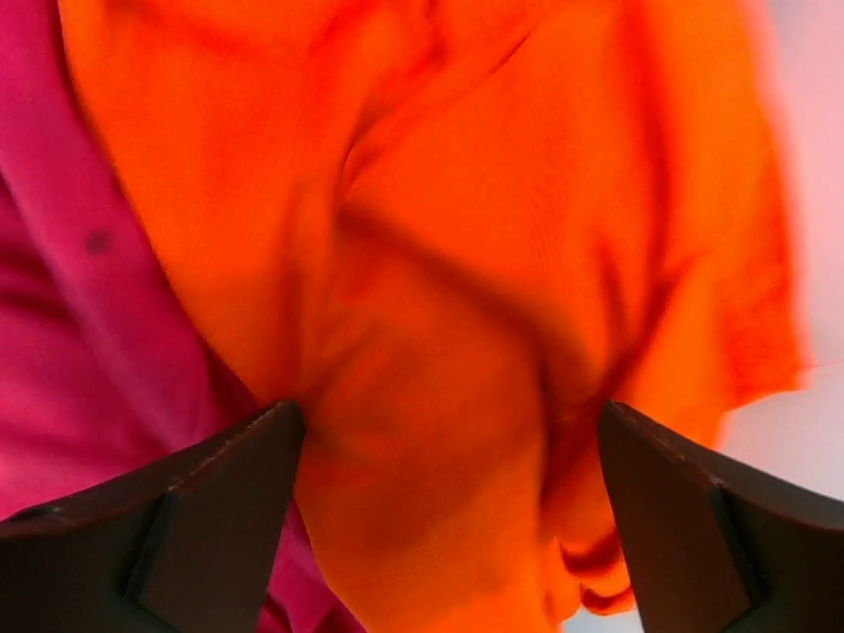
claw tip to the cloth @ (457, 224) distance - 50 millimeters
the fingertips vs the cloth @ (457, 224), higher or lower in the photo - lower
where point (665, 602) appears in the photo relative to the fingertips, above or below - below
